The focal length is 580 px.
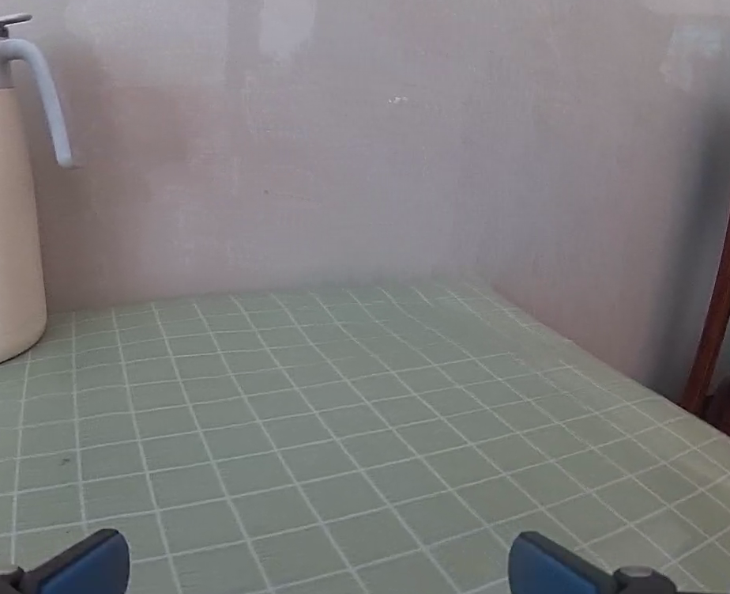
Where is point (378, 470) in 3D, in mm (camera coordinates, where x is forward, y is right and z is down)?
(309, 8, 93)

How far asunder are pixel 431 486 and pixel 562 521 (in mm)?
72

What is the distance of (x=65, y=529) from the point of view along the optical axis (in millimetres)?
236

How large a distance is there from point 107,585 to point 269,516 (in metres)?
0.171

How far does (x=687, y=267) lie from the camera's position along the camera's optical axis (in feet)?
2.956

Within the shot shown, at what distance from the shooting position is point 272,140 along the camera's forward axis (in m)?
0.561

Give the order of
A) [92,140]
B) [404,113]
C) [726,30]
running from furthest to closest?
1. [726,30]
2. [404,113]
3. [92,140]

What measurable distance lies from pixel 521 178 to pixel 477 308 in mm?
209

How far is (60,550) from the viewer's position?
224 mm

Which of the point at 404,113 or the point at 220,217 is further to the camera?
the point at 404,113

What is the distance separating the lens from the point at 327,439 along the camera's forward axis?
33.6cm

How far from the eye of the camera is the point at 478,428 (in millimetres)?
361

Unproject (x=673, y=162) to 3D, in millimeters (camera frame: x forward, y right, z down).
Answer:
(818, 480, -227)

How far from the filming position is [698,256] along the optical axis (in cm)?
90.7

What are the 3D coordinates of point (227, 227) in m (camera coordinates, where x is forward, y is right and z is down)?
(0.566, -0.133, -0.070)

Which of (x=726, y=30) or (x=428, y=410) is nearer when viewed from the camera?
(x=428, y=410)

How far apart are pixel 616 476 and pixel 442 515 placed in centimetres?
12.0

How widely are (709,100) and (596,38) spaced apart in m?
0.293

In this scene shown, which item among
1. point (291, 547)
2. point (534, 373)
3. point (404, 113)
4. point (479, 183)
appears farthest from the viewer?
point (479, 183)

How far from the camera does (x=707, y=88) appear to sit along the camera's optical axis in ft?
2.676

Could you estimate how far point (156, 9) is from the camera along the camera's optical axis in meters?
0.476

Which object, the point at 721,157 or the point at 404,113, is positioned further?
the point at 721,157

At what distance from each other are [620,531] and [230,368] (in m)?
0.282
